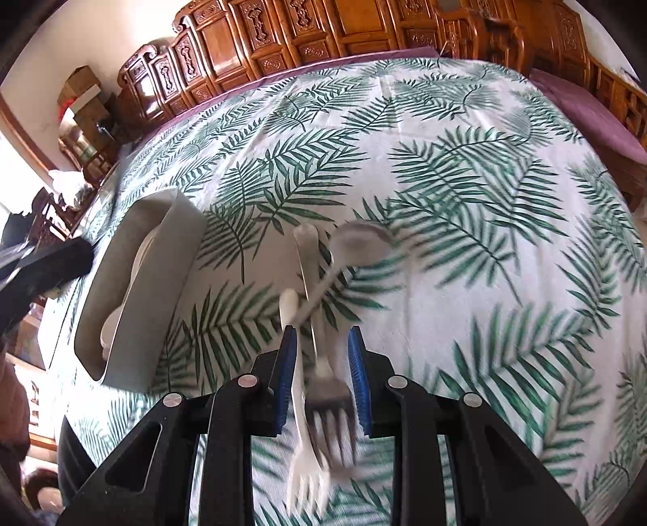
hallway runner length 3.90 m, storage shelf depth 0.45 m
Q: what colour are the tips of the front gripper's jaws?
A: They're blue.
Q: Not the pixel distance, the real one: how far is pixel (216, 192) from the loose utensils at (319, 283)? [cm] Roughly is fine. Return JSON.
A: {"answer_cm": 20}
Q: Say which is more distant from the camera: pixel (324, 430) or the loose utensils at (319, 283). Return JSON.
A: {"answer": "loose utensils at (319, 283)"}
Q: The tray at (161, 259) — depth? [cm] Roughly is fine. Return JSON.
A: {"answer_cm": 19}
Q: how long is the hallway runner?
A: The hallway runner is 3.90 m long.
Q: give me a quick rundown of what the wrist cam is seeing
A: A table covered with a leaf-patterned cloth, with forks and spoons lying loose on it and a container off to the left. Black gripper jaws reach in from the bottom, and there's a carved wooden bench behind the table.
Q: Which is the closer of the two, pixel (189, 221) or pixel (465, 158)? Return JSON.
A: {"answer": "pixel (465, 158)"}
